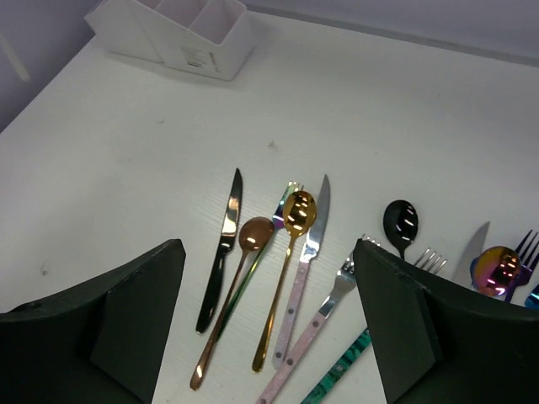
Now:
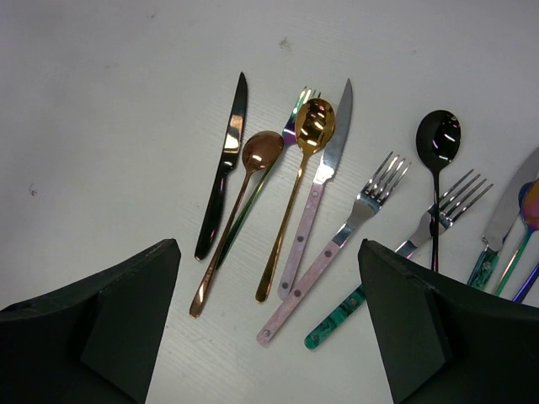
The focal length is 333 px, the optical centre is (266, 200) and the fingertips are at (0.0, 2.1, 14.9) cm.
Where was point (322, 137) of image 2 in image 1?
[305, 223]
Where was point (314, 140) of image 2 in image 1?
[299, 225]
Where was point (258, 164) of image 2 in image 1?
[252, 246]
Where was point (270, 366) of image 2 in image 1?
out of view
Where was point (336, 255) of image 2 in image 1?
[322, 325]
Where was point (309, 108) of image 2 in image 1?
[294, 199]
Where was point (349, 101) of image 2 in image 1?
[327, 192]
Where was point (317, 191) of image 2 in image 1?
[304, 268]
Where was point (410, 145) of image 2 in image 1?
[379, 227]
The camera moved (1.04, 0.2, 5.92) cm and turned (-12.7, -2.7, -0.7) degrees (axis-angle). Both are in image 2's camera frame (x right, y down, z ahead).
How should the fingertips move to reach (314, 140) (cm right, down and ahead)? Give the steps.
In image 1: (299, 225)
Lens distortion: small
With the camera's turn undone = (299, 225) rotated by (12.7, 2.7, 0.7) degrees = (315, 151)
Parallax in y = 151 - 140 = 11 px
Pixels from centre = 151 - 200 = -49 px
Depth = (focal length · move down - pixels from centre · move ahead) / parallax = (333 · 0.2 - (-49) · 5.92) / 11 = (66.6 - (-290.08)) / 11 = 356.68 / 11 = 32.4 cm
Right of the camera = (x - centre x) · depth / focal length = (314 - 266) · 32.4 / 333 = 4.7 cm
Down from the camera = (y - centre y) · depth / focal length = (140 - 200) · 32.4 / 333 = -5.8 cm
From the fingertips = (right, down, depth) - fingertips = (4.7, -5.8, 32.4) - (0.0, 2.1, 14.9) = (4.7, -7.9, 17.5) cm
Would the fingertips close on that exact spot? no
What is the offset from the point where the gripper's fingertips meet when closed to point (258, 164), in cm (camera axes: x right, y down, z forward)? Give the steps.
In image 1: (252, 246)
Lens distortion: small
With the camera's turn undone = (252, 246) rotated by (12.7, 2.7, 0.7) degrees = (268, 172)
Parallax in x = 268 - 258 = 10 px
Pixels from centre = 268 - 266 = 2 px
Depth = (focal length · move right - pixels from centre · move ahead) / parallax = (333 · 1.04 - 2 · 5.92) / 10 = (346.32 - 11.84) / 10 = 334.48 / 10 = 33.4 cm
Right of the camera = (x - centre x) · depth / focal length = (258 - 266) · 33.4 / 333 = -0.8 cm
Down from the camera = (y - centre y) · depth / focal length = (164 - 200) · 33.4 / 333 = -3.6 cm
From the fingertips = (right, down, depth) - fingertips = (-0.8, -3.6, 33.4) - (0.0, 2.1, 14.9) = (-0.8, -5.7, 18.5) cm
Would the fingertips close on that exact spot? no
